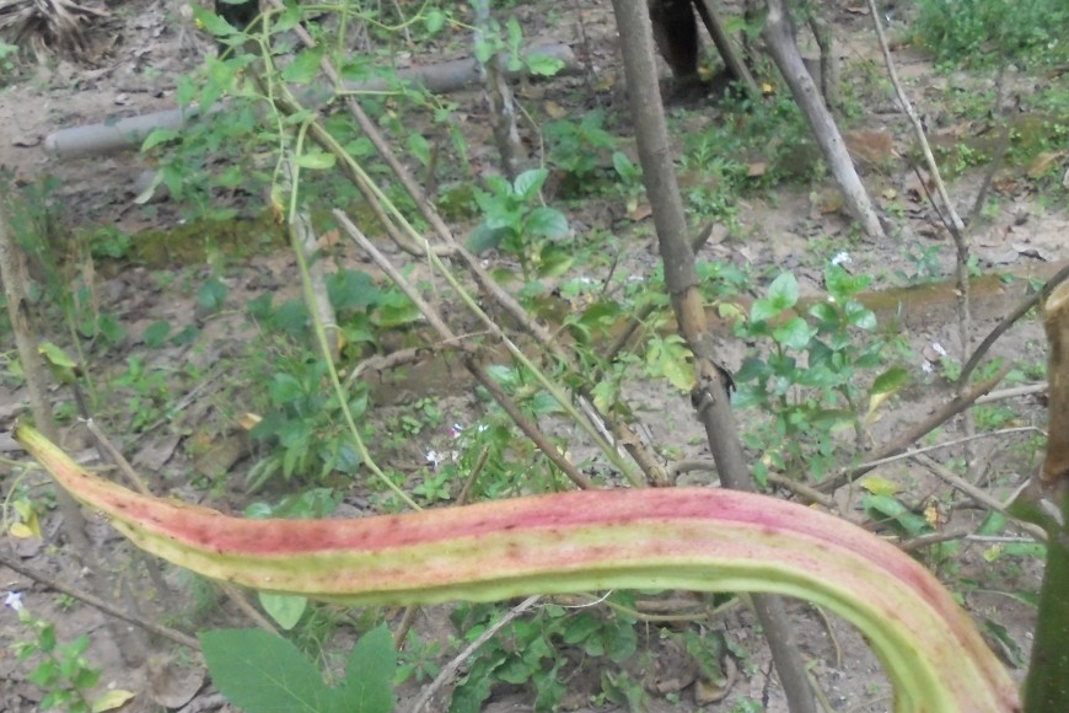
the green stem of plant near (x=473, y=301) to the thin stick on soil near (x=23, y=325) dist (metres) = 0.46
